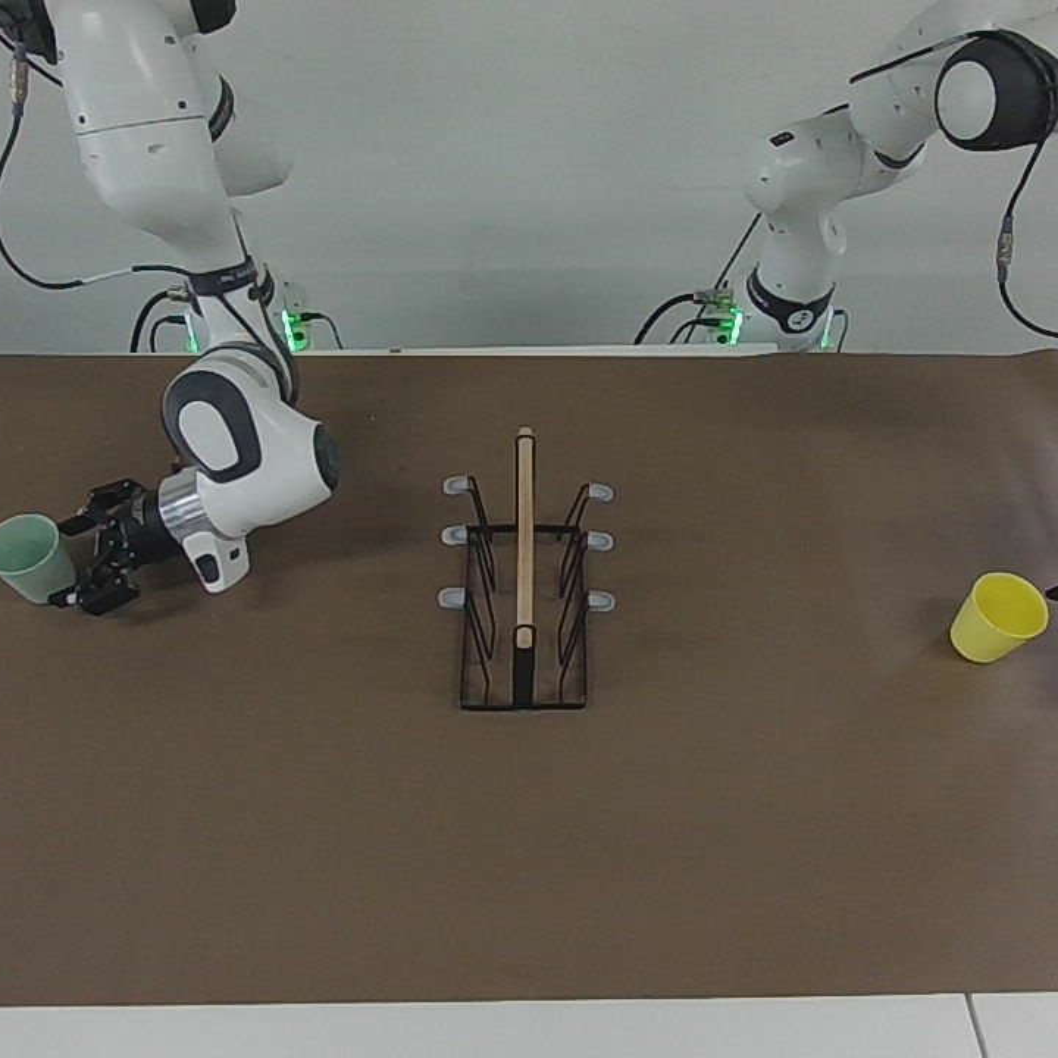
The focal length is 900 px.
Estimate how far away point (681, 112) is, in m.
1.629
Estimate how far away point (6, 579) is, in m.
0.991
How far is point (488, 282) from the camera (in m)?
1.936
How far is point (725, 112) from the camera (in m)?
1.632
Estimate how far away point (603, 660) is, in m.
0.977
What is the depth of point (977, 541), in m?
1.073
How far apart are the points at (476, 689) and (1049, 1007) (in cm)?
58.8
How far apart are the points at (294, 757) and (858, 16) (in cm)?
146.6
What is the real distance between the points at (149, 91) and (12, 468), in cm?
56.6
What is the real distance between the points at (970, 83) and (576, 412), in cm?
55.8
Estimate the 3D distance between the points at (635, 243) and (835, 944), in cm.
142.1
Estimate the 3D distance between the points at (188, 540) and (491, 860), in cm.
43.7
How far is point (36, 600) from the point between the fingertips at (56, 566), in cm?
4.3
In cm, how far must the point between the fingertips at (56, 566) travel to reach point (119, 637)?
10.4
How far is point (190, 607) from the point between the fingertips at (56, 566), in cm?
14.8
